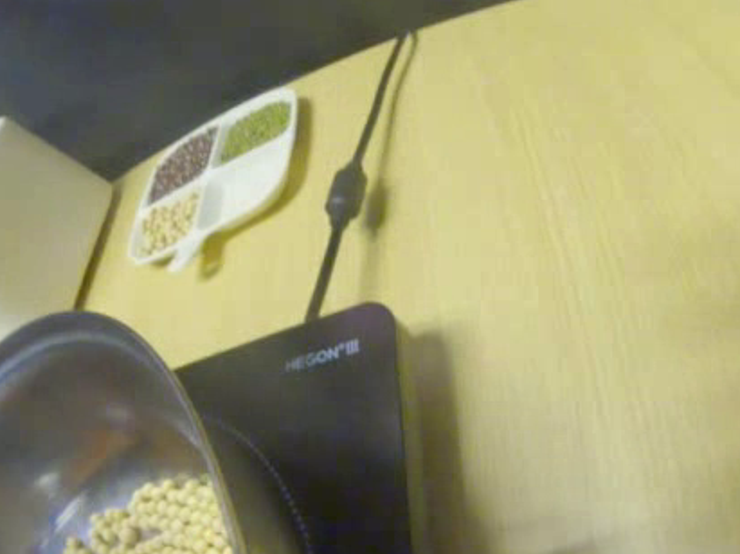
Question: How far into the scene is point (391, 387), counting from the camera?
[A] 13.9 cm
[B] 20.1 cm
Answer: [B]

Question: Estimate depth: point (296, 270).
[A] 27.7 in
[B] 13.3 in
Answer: [B]

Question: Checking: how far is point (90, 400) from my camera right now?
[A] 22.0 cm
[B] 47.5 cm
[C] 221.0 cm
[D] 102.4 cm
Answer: [A]

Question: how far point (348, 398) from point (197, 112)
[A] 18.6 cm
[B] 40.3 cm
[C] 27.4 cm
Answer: [B]

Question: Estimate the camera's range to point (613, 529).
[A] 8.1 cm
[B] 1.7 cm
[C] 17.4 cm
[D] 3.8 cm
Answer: [C]

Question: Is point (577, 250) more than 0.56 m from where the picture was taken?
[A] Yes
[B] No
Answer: [B]

